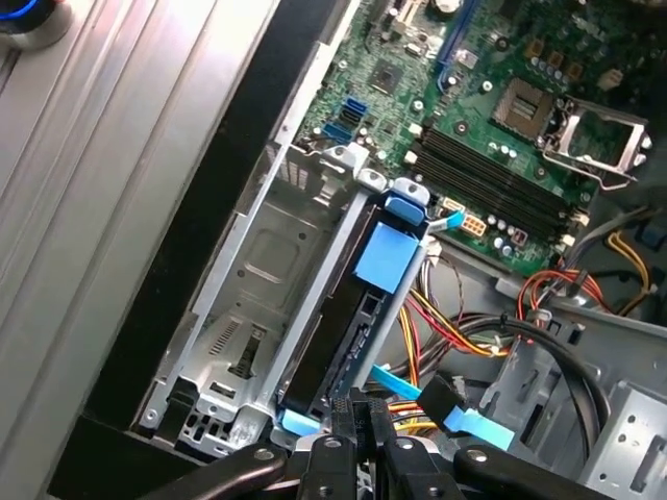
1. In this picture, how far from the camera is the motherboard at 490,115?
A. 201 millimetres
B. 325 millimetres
B
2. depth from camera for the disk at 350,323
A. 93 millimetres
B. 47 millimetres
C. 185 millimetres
C
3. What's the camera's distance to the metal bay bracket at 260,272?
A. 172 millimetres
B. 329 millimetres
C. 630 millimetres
B
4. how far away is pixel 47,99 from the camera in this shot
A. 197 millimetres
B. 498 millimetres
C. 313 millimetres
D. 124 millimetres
C
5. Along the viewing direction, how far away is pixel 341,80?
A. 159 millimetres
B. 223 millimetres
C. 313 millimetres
C
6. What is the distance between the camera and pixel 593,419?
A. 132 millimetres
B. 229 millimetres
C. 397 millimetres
B
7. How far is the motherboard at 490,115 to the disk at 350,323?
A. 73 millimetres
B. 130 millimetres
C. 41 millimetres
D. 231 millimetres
D
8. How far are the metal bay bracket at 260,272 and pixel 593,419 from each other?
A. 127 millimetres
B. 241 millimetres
B
